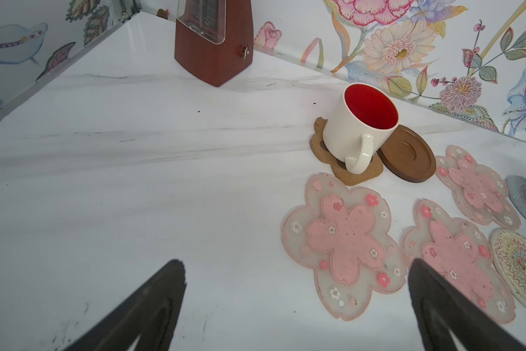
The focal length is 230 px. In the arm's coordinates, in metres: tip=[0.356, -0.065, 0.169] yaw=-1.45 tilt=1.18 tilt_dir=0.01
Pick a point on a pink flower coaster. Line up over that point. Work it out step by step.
Pink flower coaster: at (335, 238)
Where the gripper would land: (248, 319)
Gap right in the picture ~ 0.095 m
Gap up in the picture ~ 0.075 m
Picture right, in the arm's axes = (cos(yaw), sin(yaw)) = (cos(-1.45), sin(-1.45)) = (0.121, -0.993)
Picture up, in the arm's axes = (-sin(yaw), cos(yaw)) = (0.993, 0.121)
Move = gap right * picture right + gap up * picture up = 0.095 * (0.121, -0.993) + 0.075 * (0.993, 0.121) = (0.086, -0.085) m
New position = tip + move = (0.356, -0.065) + (0.086, -0.085) = (0.442, -0.150) m
Distance to move = sqrt(0.086**2 + (-0.085)**2) = 0.121 m
Lined up to begin with (within 0.02 m)? 0.121 >= 0.02, so no
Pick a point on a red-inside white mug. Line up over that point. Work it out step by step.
Red-inside white mug: at (360, 140)
Where the gripper would land: (248, 319)
Gap right in the picture ~ 0.111 m
Gap up in the picture ~ 0.170 m
Picture right, in the arm's axes = (cos(yaw), sin(yaw)) = (cos(-1.45), sin(-1.45)) = (0.121, -0.993)
Picture up, in the arm's axes = (-sin(yaw), cos(yaw)) = (0.993, 0.121)
Move = gap right * picture right + gap up * picture up = 0.111 * (0.121, -0.993) + 0.170 * (0.993, 0.121) = (0.182, -0.090) m
New position = tip + move = (0.356, -0.065) + (0.182, -0.090) = (0.538, -0.155) m
Distance to move = sqrt(0.182**2 + (-0.090)**2) = 0.203 m
Lined up to begin with (within 0.02 m)? 0.203 >= 0.02, so no
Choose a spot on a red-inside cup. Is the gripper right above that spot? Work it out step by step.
Red-inside cup: at (369, 103)
Where the gripper would land: (248, 319)
Gap right in the picture ~ 0.135 m
Gap up in the picture ~ 0.232 m
Picture right, in the arm's axes = (cos(yaw), sin(yaw)) = (cos(-1.45), sin(-1.45)) = (0.121, -0.993)
Picture up, in the arm's axes = (-sin(yaw), cos(yaw)) = (0.993, 0.121)
Move = gap right * picture right + gap up * picture up = 0.135 * (0.121, -0.993) + 0.232 * (0.993, 0.121) = (0.247, -0.106) m
New position = tip + move = (0.356, -0.065) + (0.247, -0.106) = (0.603, -0.171) m
Distance to move = sqrt(0.247**2 + (-0.106)**2) = 0.269 m
Lined up (within 0.02 m)? 0.269 >= 0.02, so no
